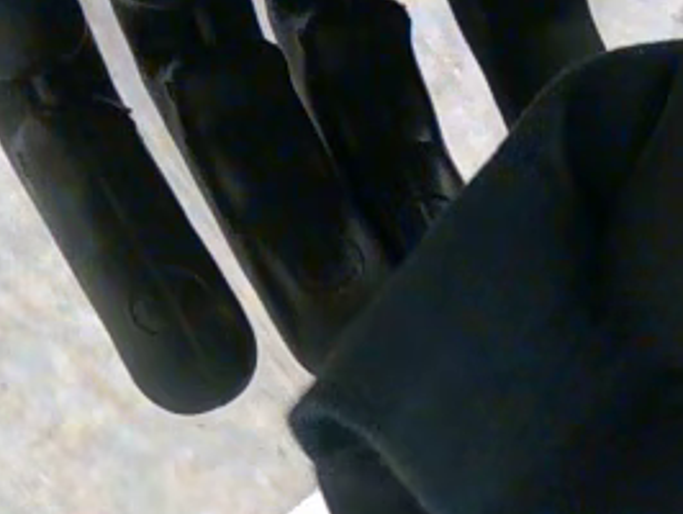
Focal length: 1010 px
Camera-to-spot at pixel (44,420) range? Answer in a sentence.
The spot at pixel (44,420) appears at a camera distance of 642 mm.
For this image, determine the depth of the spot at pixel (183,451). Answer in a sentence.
The distance between the lens and the spot at pixel (183,451) is 668 mm.
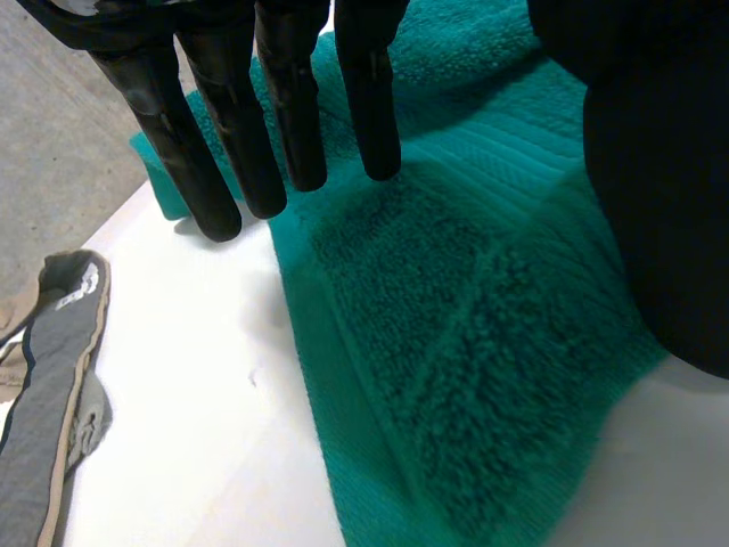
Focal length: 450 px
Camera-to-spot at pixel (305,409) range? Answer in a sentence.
The spot at pixel (305,409) appears at a camera distance of 133 mm.
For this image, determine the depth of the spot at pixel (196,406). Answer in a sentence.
The distance between the lens and the spot at pixel (196,406) is 165 mm.
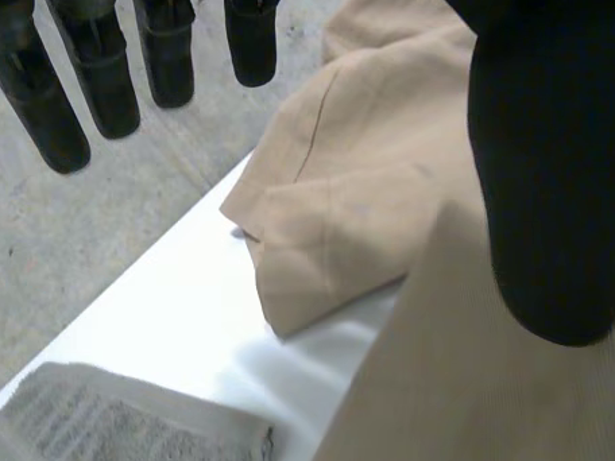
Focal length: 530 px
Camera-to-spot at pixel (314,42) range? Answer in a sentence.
The spot at pixel (314,42) appears at a camera distance of 687 mm.
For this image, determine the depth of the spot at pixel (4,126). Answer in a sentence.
The distance between the lens and the spot at pixel (4,126) is 530 mm.
